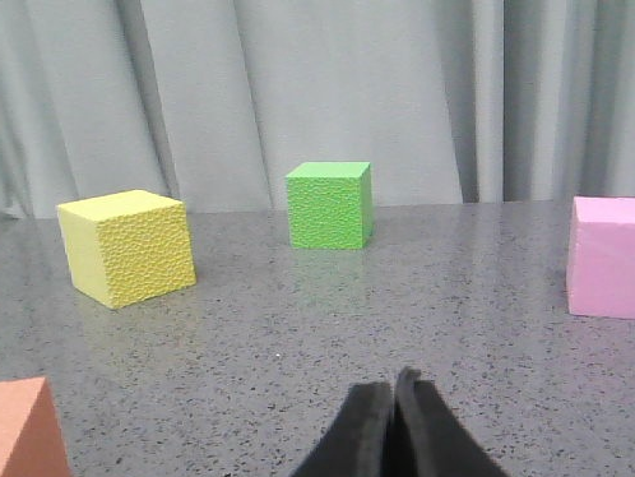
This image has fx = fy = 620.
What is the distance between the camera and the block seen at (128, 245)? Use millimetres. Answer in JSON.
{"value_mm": 401}
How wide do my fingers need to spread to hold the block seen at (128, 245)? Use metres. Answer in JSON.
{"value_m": 0.083}
